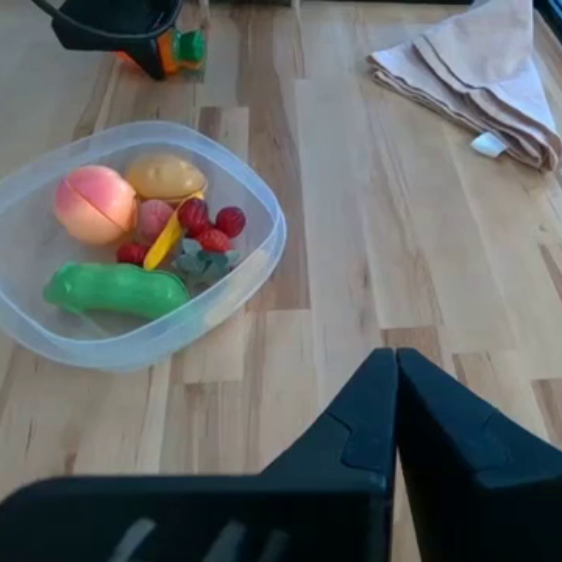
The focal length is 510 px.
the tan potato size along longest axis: 5 cm
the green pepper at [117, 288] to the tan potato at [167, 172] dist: 9 cm
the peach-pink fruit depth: 32 cm
